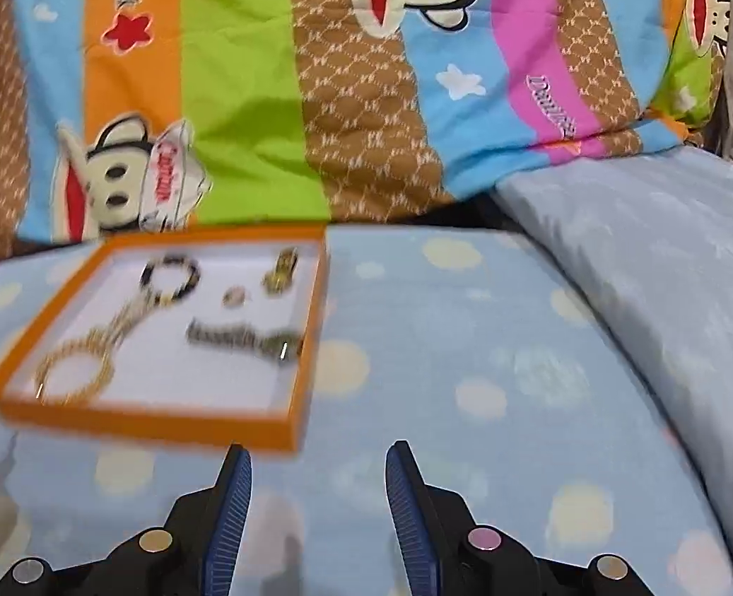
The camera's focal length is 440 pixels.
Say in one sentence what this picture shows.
A black gripper with ribbed blue-grey fingers is held over a bed with a polka-dot sheet, where an orange-rimmed white tray holds several pieces of jewelry.

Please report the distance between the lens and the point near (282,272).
Around 34.3 centimetres.

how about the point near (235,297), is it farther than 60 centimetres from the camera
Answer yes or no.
no

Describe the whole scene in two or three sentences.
An orange-rimmed tray with a white base sits on a light blue sheet with pale polka dots, holding a beaded bracelet, a gold-toned bangle, a dark watch-like item and a few other small accessories. Behind it is a colorful striped quilt with cartoon monkeys and stars, and a pale blue-grey piece of bedding lies to the right. Two dark gripper fingers with colored round dots on their mounts reach in from the bottom edge.

